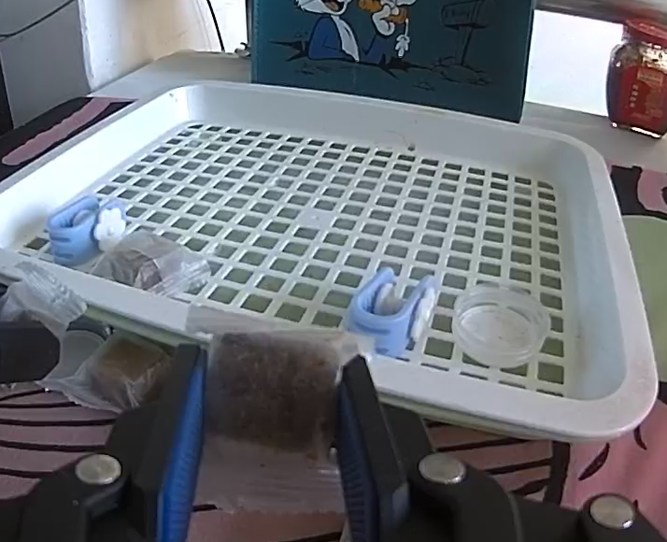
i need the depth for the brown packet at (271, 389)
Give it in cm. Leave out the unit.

10.9

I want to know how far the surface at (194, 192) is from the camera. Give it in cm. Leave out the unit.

32.6

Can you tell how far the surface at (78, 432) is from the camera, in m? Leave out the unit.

0.194

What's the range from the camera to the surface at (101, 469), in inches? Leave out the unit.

3.0

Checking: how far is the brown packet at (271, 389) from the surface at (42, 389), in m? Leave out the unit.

0.145

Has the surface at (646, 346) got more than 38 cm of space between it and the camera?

no

